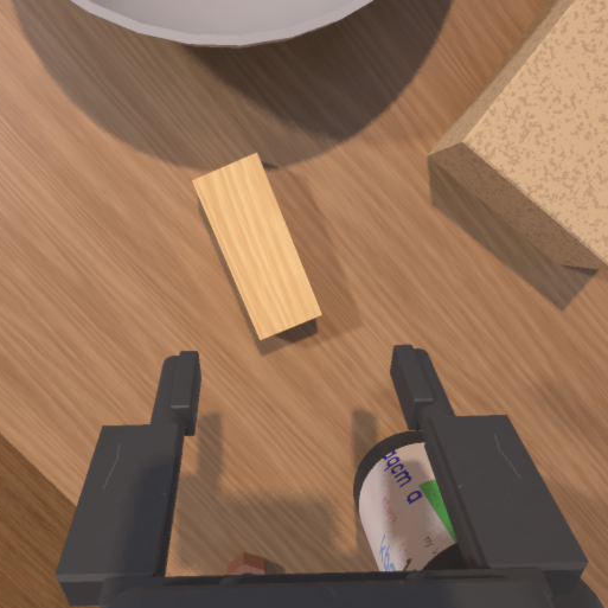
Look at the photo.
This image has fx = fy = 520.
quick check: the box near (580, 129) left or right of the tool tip Right
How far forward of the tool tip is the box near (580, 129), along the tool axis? Roughly 0.07 m
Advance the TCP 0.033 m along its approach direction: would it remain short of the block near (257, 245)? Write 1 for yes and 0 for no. 1
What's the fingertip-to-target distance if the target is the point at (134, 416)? Roughly 0.12 m
